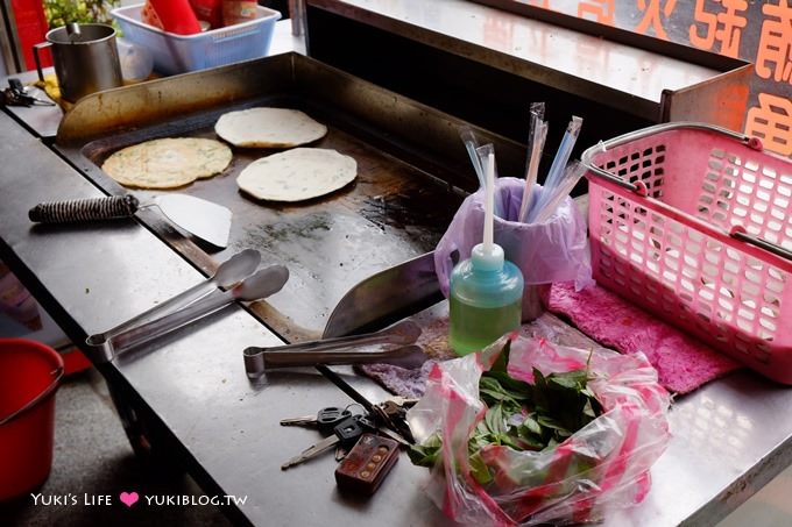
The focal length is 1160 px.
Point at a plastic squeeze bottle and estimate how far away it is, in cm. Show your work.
Position in the image: (483, 289)
Edges: (476, 349), (490, 154)
Span in the image = √((490 - 476)² + (349 - 154)²) = 196 px
Physical span ≈ 19.8 cm
Distance from the camera = focal length × physical span / span in the image = 1160 × 19.8 / 196 = 117.2 cm
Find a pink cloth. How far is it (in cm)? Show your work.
Position in the image: (640, 336)
Edges: (551, 290), (721, 376)
Span in the image = √((721 - 551)² + (376 - 290)²) = 191 px
Physical span ≈ 20.1 cm
Distance from the camera = focal length × physical span / span in the image = 1160 × 20.1 / 191 = 122.1 cm
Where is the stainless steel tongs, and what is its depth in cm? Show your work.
Position in the image: (191, 305)
Edges: (89, 351), (280, 265)
Span in the image = √((280 - 89)² + (351 - 265)²) = 209 px
Physical span ≈ 23.3 cm
Distance from the camera = focal length × physical span / span in the image = 1160 × 23.3 / 209 = 129.3 cm
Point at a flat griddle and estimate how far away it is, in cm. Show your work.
Position in the image: (312, 228)
Edges: (61, 127), (518, 172)
Span in the image = √((518 - 61)² + (172 - 127)²) = 459 px
Physical span ≈ 66.8 cm
Distance from the camera = focal length × physical span / span in the image = 1160 × 66.8 / 459 = 168.8 cm
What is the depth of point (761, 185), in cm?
125.4
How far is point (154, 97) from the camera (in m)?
1.824
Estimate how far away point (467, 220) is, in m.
1.222
